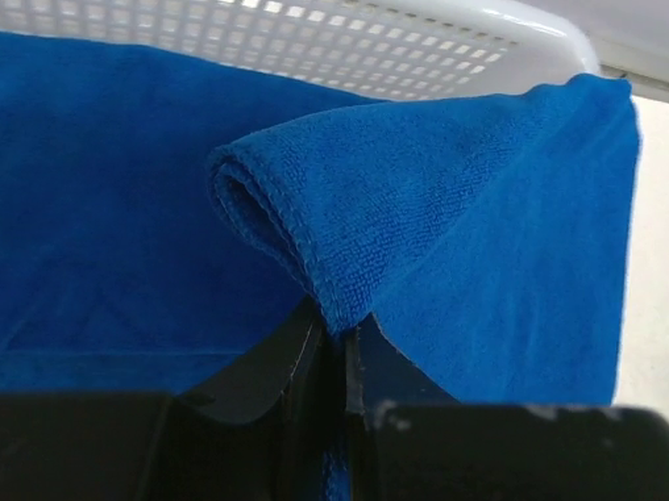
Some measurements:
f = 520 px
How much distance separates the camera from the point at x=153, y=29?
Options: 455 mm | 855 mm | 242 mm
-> 242 mm
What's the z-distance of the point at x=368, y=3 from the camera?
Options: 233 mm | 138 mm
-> 233 mm
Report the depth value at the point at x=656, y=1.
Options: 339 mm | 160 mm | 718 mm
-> 339 mm
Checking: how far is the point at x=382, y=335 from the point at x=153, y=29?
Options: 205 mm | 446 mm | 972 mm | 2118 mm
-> 205 mm
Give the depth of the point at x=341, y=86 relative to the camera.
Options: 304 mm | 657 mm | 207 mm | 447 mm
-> 304 mm
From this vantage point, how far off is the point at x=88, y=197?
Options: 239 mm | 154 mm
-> 239 mm
